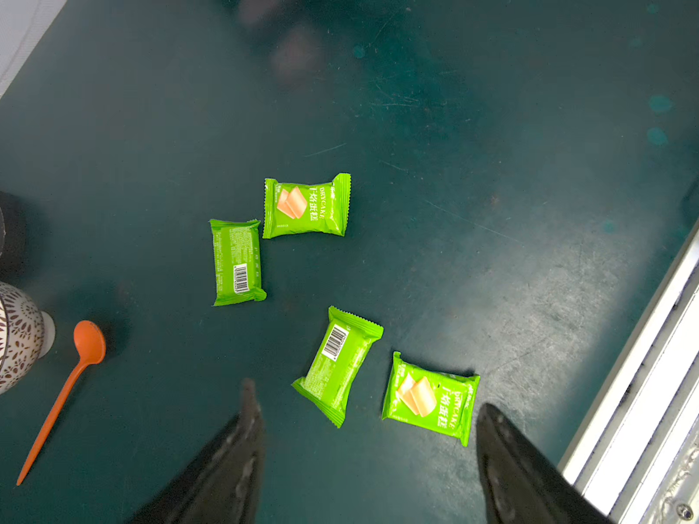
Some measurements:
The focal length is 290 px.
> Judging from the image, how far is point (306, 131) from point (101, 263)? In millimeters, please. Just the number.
259
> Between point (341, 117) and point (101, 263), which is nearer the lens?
point (341, 117)
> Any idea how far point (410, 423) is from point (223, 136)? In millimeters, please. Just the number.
318
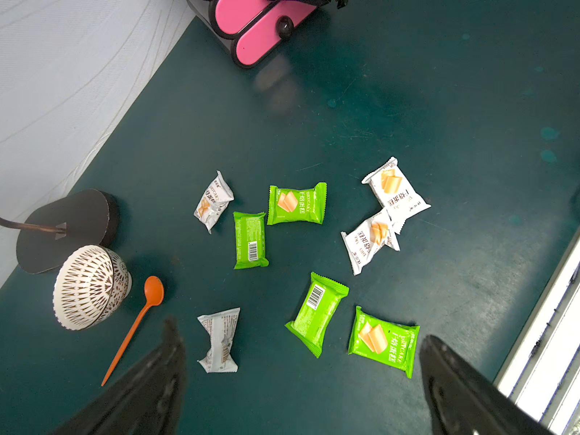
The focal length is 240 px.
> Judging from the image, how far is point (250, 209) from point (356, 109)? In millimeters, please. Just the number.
216
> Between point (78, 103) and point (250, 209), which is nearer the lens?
point (250, 209)
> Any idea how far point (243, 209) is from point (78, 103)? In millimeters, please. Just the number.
358
